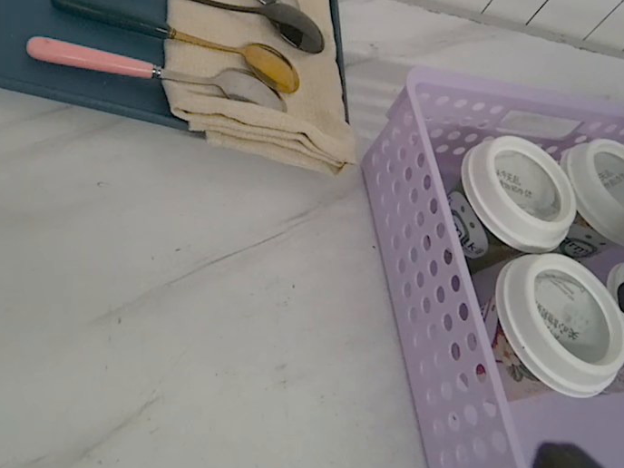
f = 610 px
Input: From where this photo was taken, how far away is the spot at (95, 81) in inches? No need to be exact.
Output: The spot at (95, 81) sits about 15 inches away.
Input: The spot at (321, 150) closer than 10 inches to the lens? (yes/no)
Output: no
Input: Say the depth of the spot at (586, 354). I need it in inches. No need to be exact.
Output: The depth is 14 inches.
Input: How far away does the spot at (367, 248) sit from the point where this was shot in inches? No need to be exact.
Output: About 17 inches.
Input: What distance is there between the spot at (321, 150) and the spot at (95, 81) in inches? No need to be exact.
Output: Around 6 inches.
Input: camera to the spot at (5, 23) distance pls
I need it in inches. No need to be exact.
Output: 14 inches from the camera.
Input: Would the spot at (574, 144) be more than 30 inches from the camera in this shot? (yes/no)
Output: no
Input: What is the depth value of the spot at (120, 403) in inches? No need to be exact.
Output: Approximately 12 inches.
